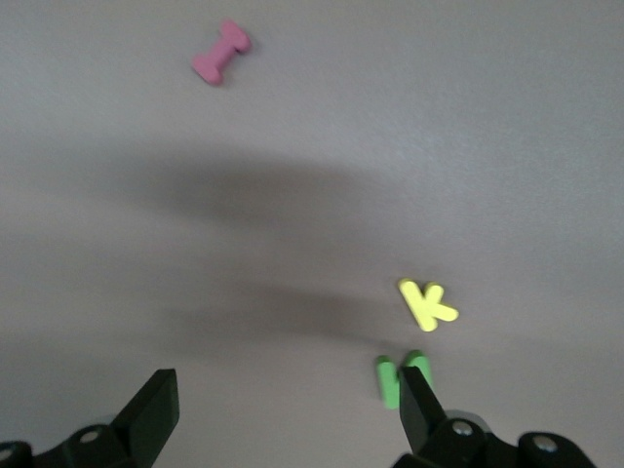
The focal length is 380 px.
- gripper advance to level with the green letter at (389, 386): 5.9 centimetres
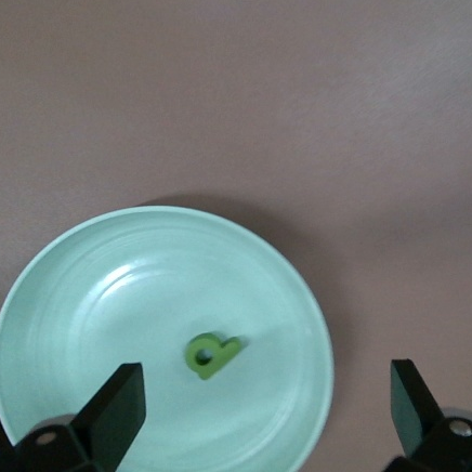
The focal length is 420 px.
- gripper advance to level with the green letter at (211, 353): 9.7 centimetres
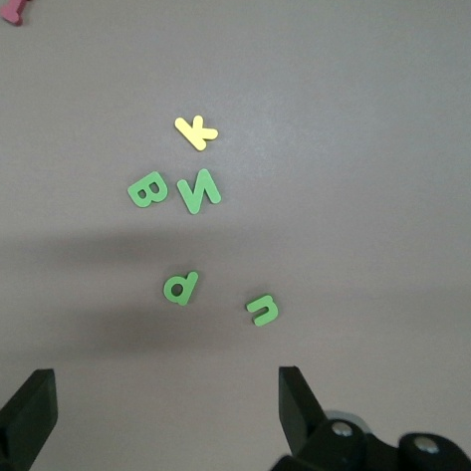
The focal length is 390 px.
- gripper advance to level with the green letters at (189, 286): 17.5 centimetres
